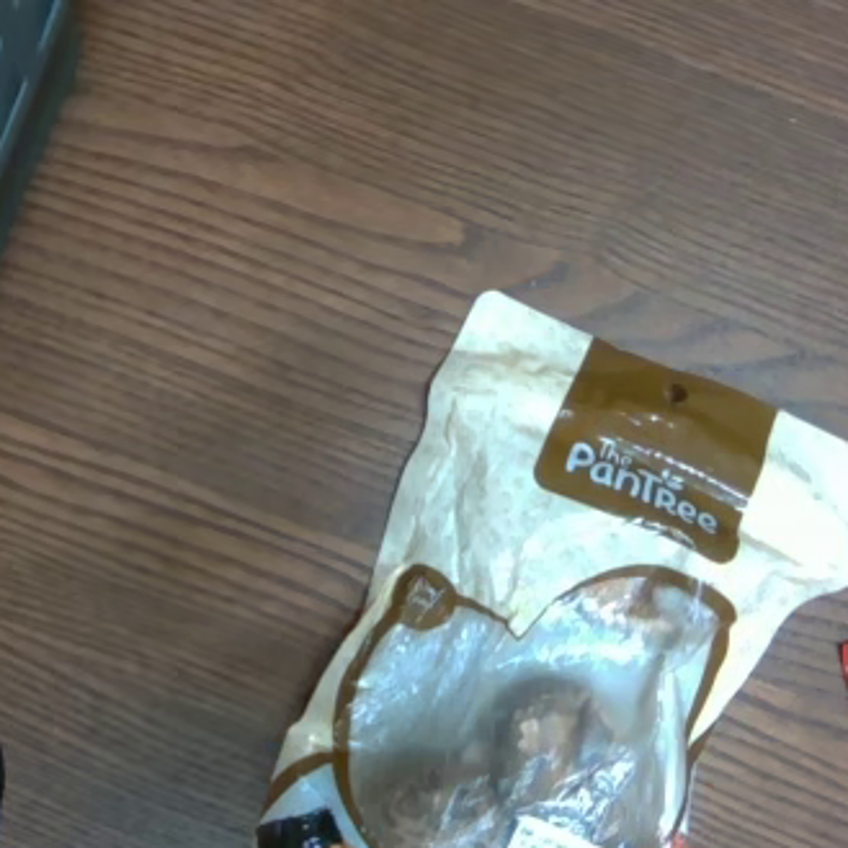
Input: If the hand sits mid-frame, which side of it, right or left, has less room to spare because of the beige plastic snack pouch?
A. right
B. left
Output: A.
Input: A puck slides from the beige plastic snack pouch horizontally toward the right border of the image. Will it go over the image's central vertical line?
A. no
B. yes
Output: A.
